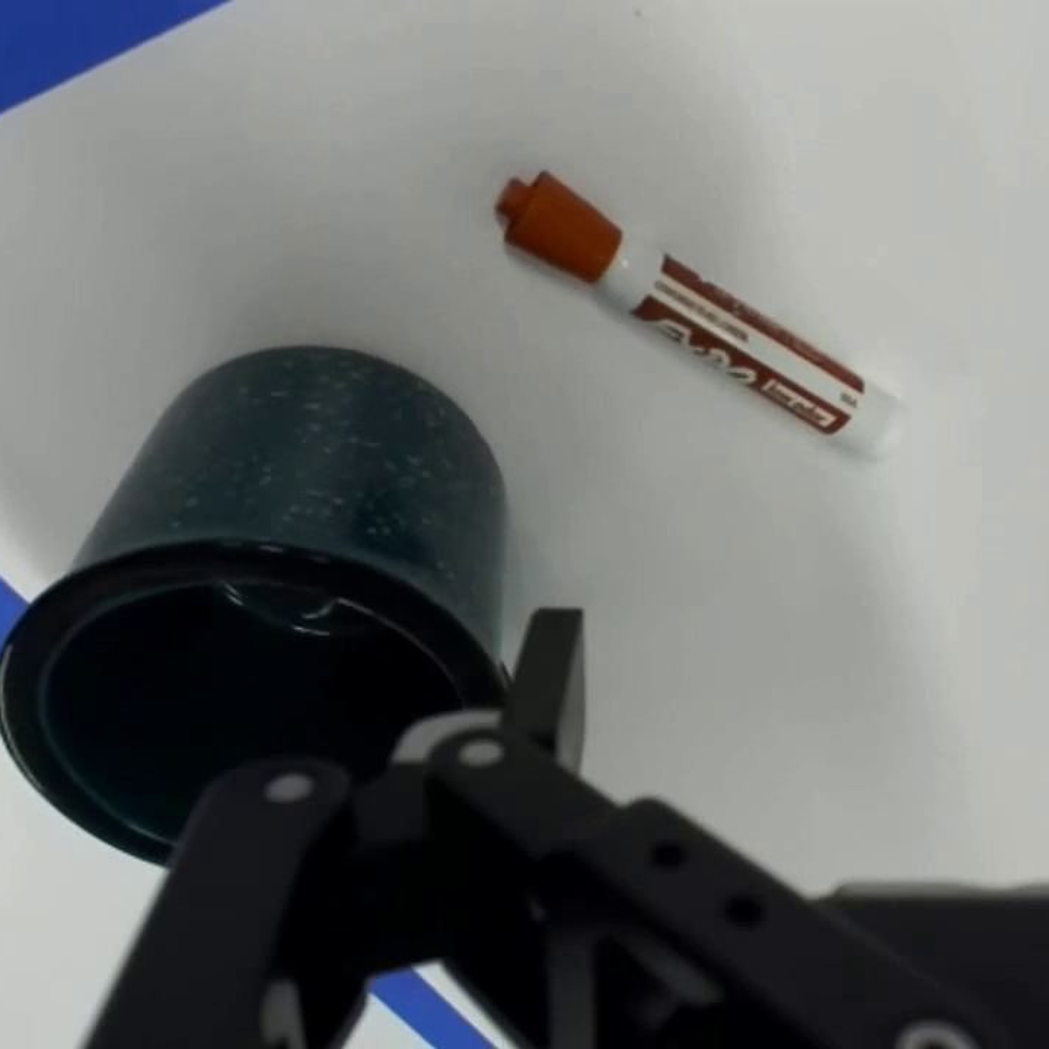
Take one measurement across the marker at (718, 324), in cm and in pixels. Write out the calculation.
True size ≈ 12.5 cm
Edge pixels: (503, 193), (896, 433)
Apparent size = √((896 − 503)² + (433 − 193)²) = 460 px
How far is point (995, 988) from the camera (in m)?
0.085
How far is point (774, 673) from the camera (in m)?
0.353
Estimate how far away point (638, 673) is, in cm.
34.8
